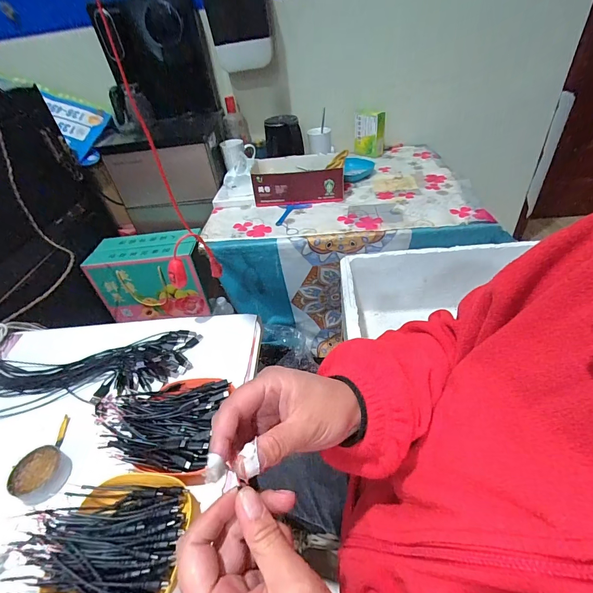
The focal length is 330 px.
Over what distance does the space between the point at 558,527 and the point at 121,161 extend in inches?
43.93

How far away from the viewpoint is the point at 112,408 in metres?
0.46

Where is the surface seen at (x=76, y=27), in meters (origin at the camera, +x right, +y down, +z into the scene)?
(-0.587, -0.719, 0.883)

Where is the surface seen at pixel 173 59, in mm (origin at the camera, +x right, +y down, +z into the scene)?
(-347, -669, 933)

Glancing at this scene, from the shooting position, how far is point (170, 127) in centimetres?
105.7

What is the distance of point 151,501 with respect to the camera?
381mm

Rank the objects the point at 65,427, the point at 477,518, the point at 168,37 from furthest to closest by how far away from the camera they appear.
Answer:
the point at 168,37 > the point at 65,427 > the point at 477,518

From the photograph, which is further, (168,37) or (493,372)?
(168,37)

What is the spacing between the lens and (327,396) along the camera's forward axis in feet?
0.86

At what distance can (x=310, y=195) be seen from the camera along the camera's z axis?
92.3cm

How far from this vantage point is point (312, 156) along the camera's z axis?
95.6 centimetres

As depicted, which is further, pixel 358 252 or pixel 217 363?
pixel 358 252

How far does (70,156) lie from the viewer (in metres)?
0.92

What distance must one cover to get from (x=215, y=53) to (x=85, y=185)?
531 millimetres

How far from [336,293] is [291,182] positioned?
0.33 m

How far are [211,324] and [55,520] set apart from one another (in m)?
0.35

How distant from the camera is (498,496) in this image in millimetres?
209

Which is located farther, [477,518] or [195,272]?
[195,272]

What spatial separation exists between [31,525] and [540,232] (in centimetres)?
201.5

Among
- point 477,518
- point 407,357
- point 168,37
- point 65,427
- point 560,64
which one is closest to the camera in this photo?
point 477,518

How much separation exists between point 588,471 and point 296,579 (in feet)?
0.54

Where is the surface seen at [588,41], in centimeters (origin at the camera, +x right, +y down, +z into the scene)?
(93.9, -81.9, 106.4)

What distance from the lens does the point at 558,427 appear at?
0.638 feet
